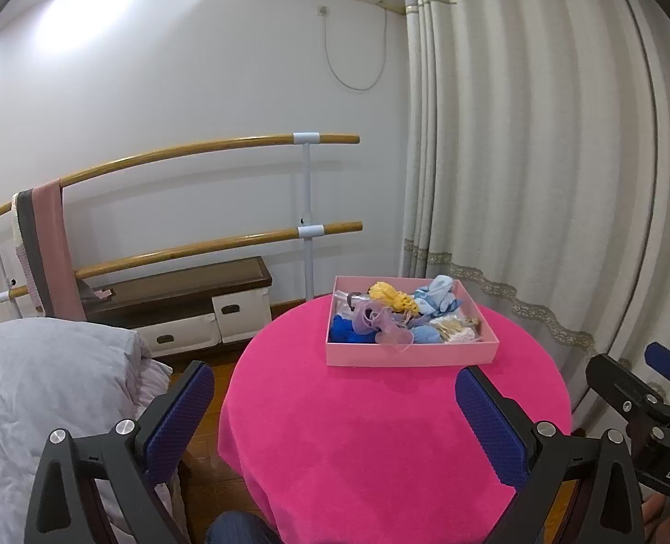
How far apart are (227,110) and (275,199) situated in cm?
60.2

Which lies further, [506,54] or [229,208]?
[229,208]

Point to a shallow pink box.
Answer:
(411, 354)

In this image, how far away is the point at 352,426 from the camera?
1.064 feet

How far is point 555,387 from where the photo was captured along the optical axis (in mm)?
344

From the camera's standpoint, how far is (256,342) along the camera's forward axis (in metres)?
0.486

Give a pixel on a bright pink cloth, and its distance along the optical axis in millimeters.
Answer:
[379,432], 314 millimeters

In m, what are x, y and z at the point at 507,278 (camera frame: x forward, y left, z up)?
(1.211, -0.829, -0.036)

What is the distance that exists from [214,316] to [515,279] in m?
1.503

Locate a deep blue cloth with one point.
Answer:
(349, 330)

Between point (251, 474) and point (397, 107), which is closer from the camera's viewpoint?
point (251, 474)

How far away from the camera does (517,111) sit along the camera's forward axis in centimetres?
91.3

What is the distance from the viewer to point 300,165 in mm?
1595

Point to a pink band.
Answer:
(54, 256)

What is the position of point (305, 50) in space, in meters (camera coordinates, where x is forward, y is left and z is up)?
(1.367, 0.162, 1.334)

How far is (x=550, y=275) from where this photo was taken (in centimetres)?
95.3

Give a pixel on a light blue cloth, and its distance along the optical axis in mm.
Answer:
(439, 298), 499 mm

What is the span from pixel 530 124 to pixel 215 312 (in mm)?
1734

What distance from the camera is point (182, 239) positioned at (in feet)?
4.975

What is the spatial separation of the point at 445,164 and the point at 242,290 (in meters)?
1.243

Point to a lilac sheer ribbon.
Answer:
(386, 326)

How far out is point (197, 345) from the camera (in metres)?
1.403
